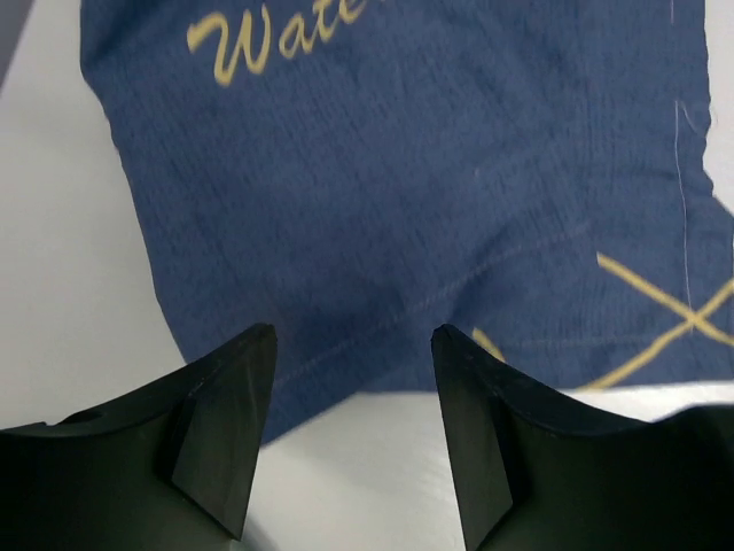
Roughly how far is point [505, 410] from point [328, 285] in the actual scene? Answer in cm. No need to be exact.
13
What distance separates point [246, 341] from the camera? Answer in cm. No need to be exact.
13
Quick one: depth of point [103, 96]? Answer in cm. No need to be exact.
19
How much distance separates the camera from point [564, 130]? Answer in cm. No need to be exact.
19
Is point [505, 410] nearer the camera than point [328, 285], or is it the reverse?
point [505, 410]
the camera and point [157, 59] less than 8 cm apart?
No
how far is it point [103, 96] to point [564, 130]
Answer in cm. No need to be exact.
20
Give me the range from the camera to point [651, 168]. Answer in cm. No need to be exact.
19
